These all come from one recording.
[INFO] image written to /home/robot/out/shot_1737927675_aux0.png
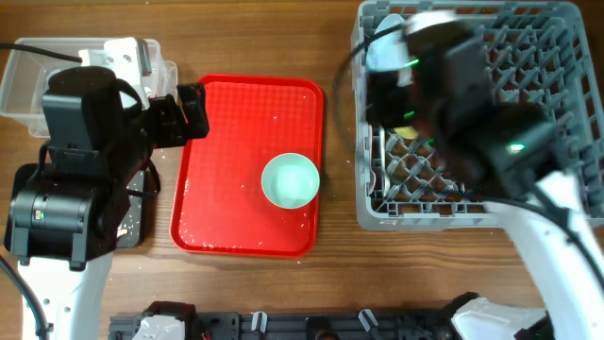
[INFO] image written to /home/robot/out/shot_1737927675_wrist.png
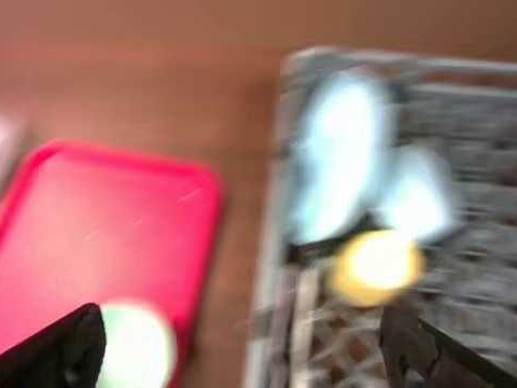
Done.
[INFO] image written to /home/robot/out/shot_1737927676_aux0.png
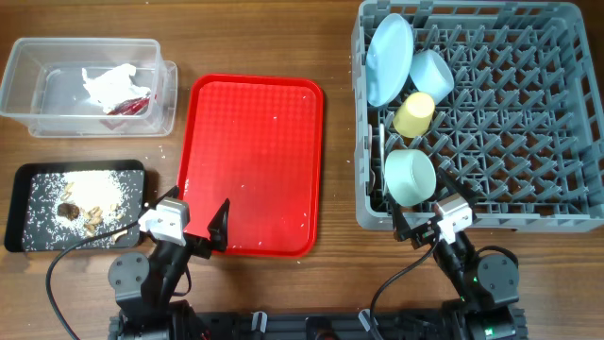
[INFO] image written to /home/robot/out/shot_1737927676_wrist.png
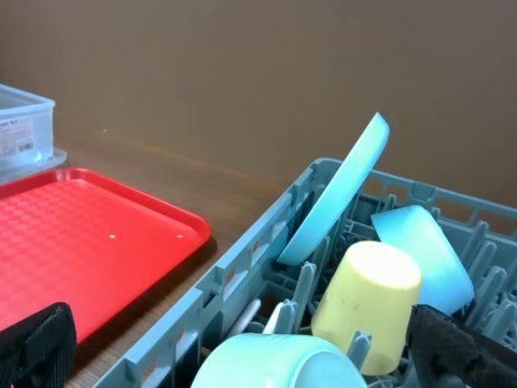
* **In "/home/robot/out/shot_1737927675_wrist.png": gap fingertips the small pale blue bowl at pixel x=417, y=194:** 30.0 centimetres
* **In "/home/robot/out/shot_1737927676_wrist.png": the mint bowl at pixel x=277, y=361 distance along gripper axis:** 4.3 centimetres
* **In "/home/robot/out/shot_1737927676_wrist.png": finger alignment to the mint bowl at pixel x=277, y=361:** right by 1.6 centimetres, down by 6.7 centimetres
